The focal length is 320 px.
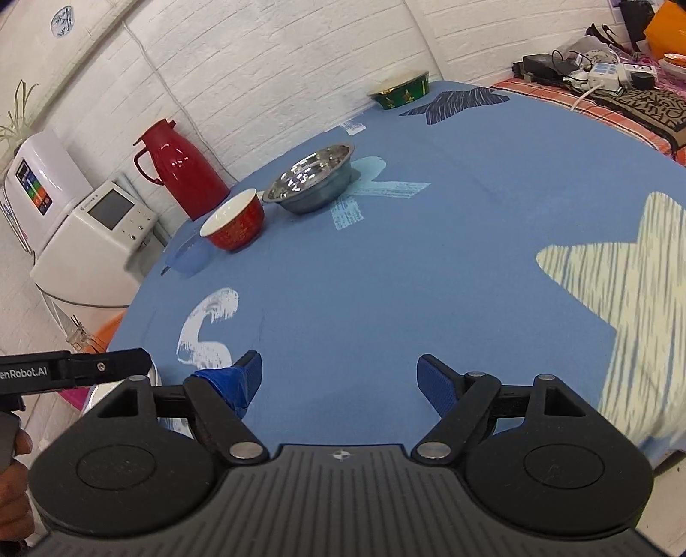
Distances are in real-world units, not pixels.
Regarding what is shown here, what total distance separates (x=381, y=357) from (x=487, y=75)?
3.047 feet

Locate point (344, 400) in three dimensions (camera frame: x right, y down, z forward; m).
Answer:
(0.001, 0.077, 0.194)

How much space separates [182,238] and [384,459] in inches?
32.49

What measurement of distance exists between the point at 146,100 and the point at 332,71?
543 millimetres

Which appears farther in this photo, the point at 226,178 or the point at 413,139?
the point at 226,178

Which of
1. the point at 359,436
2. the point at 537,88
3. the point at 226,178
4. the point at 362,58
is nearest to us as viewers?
the point at 359,436

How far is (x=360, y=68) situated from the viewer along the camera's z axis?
0.721 meters

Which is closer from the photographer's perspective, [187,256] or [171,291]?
[187,256]

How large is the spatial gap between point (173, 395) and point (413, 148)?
43.9 centimetres

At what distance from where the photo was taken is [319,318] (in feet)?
0.867

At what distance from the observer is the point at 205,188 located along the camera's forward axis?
77.6 centimetres

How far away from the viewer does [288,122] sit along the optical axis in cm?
79.7

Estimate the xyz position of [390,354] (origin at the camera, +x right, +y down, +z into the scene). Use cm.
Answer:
(3.1, 4.9, 20.4)

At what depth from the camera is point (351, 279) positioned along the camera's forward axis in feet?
0.917

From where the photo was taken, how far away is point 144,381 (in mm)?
79

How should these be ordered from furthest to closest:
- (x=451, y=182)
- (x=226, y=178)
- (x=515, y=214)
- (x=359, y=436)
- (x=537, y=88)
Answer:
1. (x=226, y=178)
2. (x=537, y=88)
3. (x=451, y=182)
4. (x=515, y=214)
5. (x=359, y=436)

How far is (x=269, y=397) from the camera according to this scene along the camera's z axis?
0.741 feet

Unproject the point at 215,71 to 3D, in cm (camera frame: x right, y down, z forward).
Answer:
(-34.4, -56.1, 67.9)

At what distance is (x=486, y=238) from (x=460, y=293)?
2.28 inches

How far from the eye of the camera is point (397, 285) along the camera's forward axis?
0.809ft

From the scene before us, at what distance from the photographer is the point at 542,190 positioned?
0.237 meters

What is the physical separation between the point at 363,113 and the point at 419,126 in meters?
0.338

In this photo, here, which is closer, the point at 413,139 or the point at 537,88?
the point at 413,139
